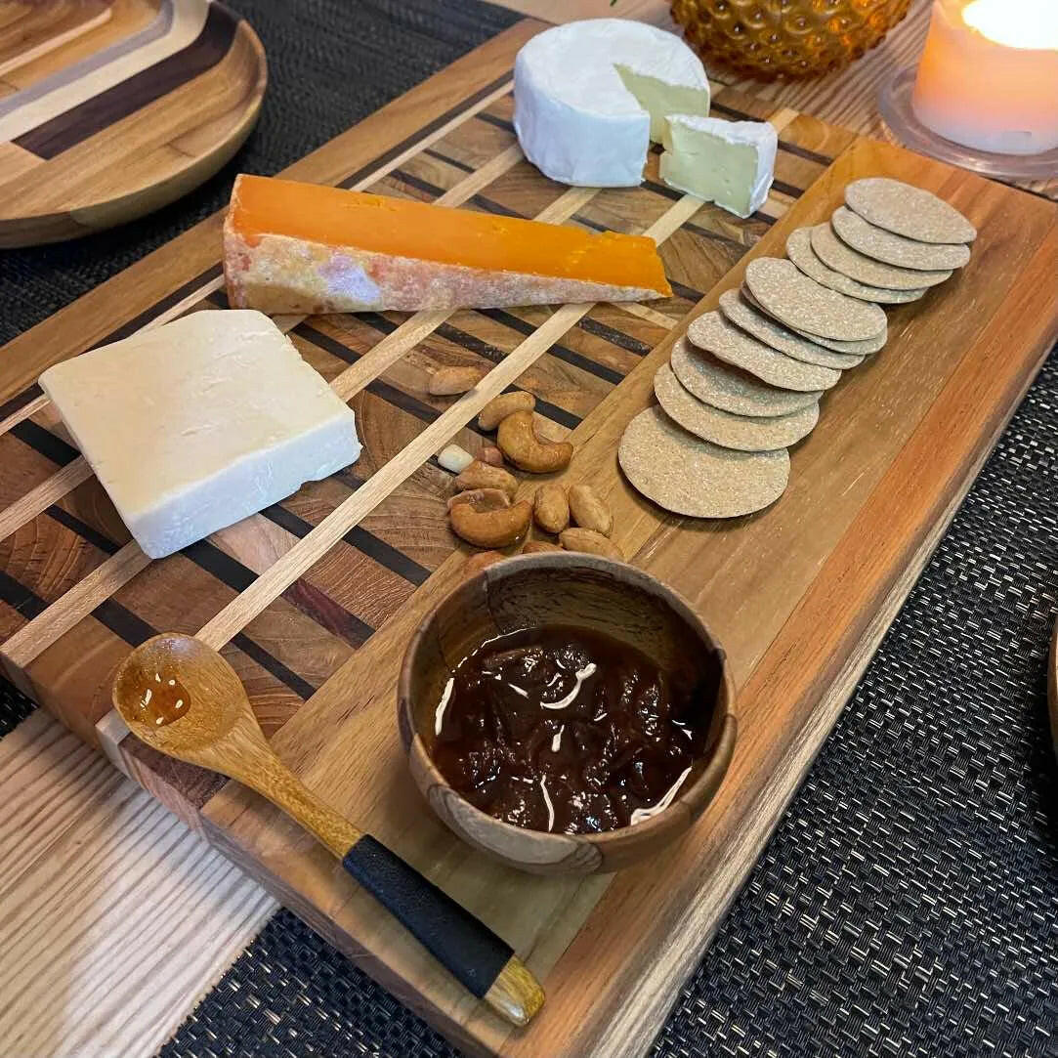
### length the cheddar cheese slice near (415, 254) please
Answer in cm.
14.4 cm

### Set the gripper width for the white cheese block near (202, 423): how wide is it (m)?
0.084 m

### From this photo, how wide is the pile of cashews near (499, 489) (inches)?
1.8 in

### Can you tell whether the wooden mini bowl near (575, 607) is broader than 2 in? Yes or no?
yes

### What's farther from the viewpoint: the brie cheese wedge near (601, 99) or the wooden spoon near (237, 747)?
the brie cheese wedge

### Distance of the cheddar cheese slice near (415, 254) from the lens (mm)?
544 mm

